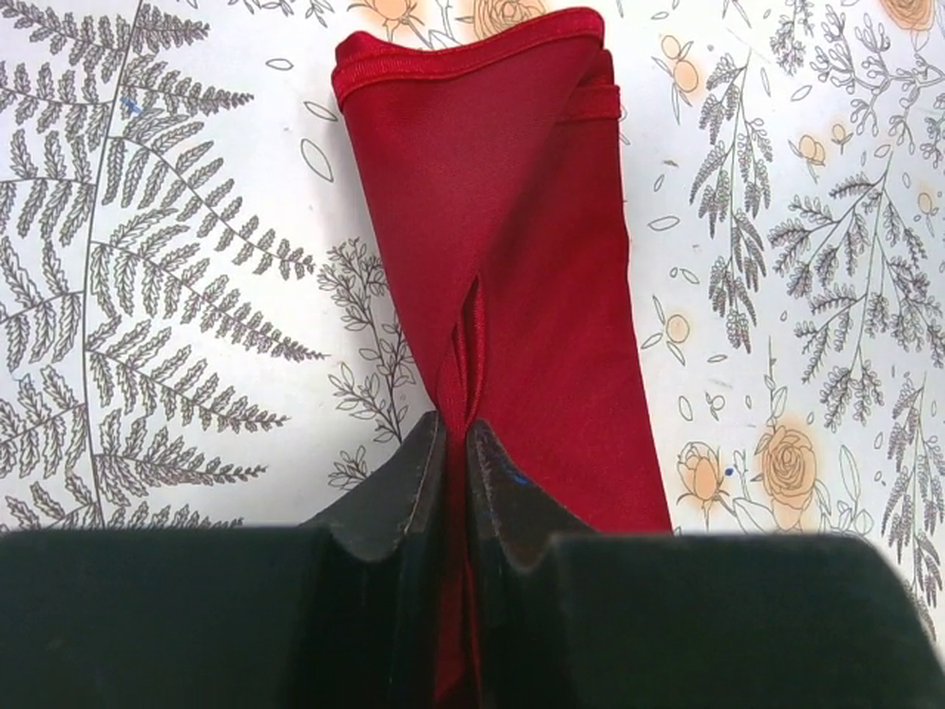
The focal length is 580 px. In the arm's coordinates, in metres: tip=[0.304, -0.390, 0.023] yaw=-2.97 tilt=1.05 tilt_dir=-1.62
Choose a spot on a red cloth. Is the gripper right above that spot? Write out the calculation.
Red cloth: pixel (488, 146)
Going straight down, the gripper lands at: (448, 429)
Error right in the image ≈ -0.001 m
Error up in the image ≈ 0.067 m
Image right, in the arm's axes = (cos(yaw), sin(yaw)) = (cos(-2.97), sin(-2.97)) = (-0.985, -0.171)
Image up, in the arm's axes = (-sin(yaw), cos(yaw)) = (0.171, -0.985)
Move = error right · image right + error up · image up = -0.001 · (-0.985, -0.171) + 0.067 · (0.171, -0.985) = (0.012, -0.066) m
Target = tip + move = (0.304, -0.390) + (0.012, -0.066) = (0.316, -0.456) m
Length of the move = √(0.012² + (-0.066)²) = 0.067 m
Lined up (within 0.02 m)? 0.067 ≥ 0.02, so no
